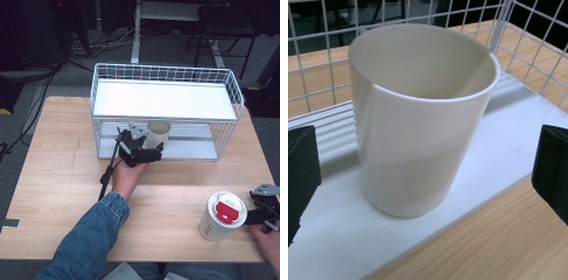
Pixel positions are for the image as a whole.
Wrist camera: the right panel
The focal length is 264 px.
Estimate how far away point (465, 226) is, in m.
0.197
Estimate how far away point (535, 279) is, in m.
0.176
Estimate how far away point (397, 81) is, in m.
0.165
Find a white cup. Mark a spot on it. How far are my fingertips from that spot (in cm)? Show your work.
Where the fingertips would meet: at (432, 150), depth ≈ 11.2 cm
White cup: at (419, 114), depth ≈ 10.6 cm
Forward = object depth − fingertip depth = 10.6 − 11.2 = -0.6 cm
Right of the fingertips ≈ -0.6 cm
Down from the fingertips ≈ -1.4 cm
Total distance = √(forward² + right² + down²) = √((-0.6)² + (-0.6)² + (-1.4)²) = 1.6 cm
